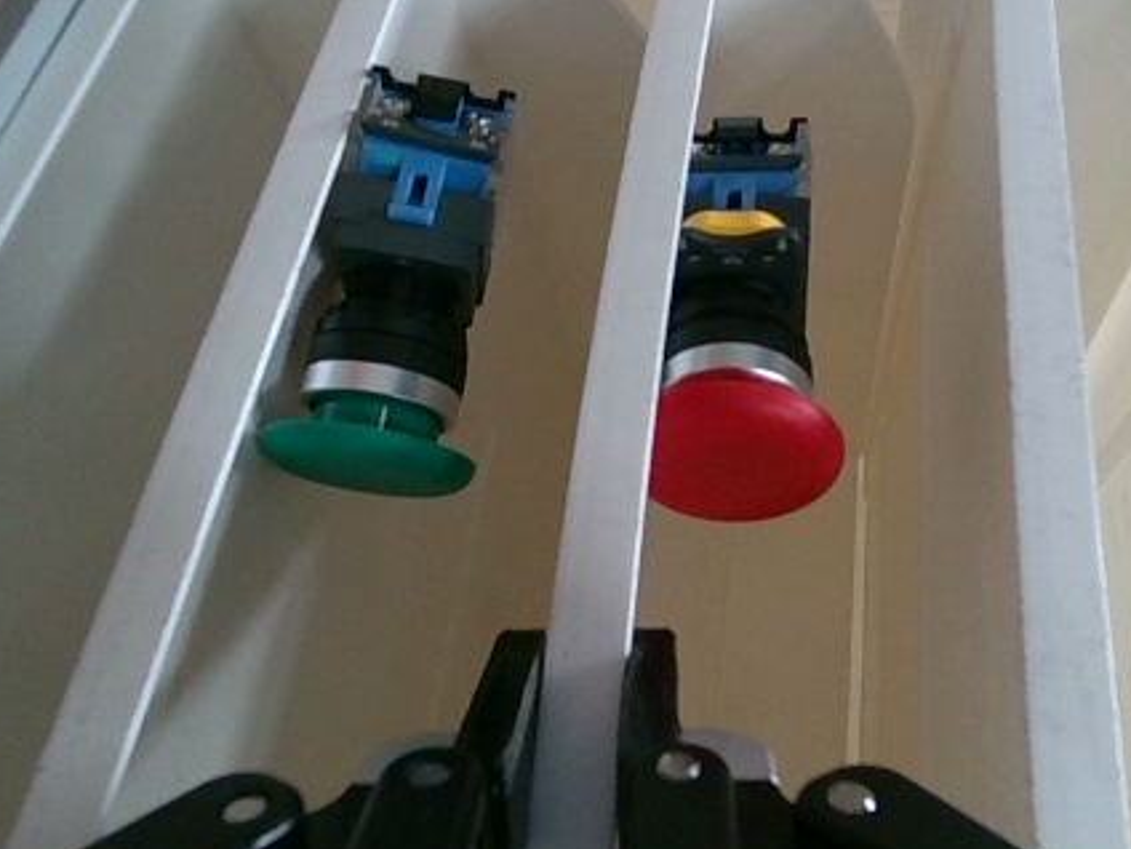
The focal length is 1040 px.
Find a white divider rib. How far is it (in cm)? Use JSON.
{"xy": [1076, 754], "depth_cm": 13.3}
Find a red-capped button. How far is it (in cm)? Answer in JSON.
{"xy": [742, 447], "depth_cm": 18.1}
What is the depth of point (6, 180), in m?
0.206
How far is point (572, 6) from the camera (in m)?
0.244
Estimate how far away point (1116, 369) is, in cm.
31.7
